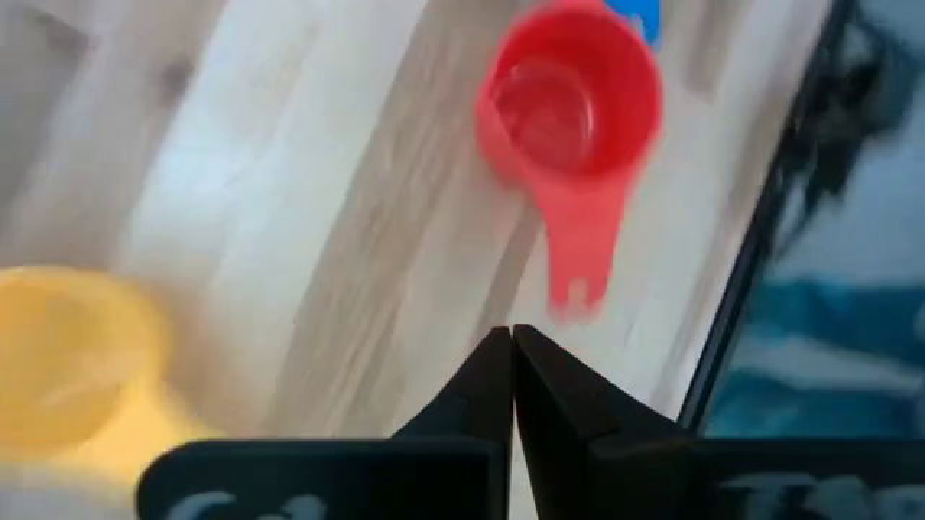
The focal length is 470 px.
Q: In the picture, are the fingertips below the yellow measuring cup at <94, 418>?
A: No.
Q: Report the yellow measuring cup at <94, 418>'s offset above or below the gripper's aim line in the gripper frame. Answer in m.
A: The gripper should go 0.075 metres down.
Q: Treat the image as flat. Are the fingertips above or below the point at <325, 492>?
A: The fingertips appear above the point at <325, 492> in the image.
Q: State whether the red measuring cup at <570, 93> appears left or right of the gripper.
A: Going by the photo, right.
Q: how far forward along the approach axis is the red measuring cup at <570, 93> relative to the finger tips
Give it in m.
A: The red measuring cup at <570, 93>: 0.184 metres.
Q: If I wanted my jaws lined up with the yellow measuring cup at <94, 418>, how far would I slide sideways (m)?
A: 0.172 metres left, more or less.
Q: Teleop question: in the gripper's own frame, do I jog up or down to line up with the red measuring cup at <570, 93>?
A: Go up.
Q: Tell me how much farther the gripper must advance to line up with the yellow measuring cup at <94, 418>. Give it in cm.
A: 6.9 centimetres forward.
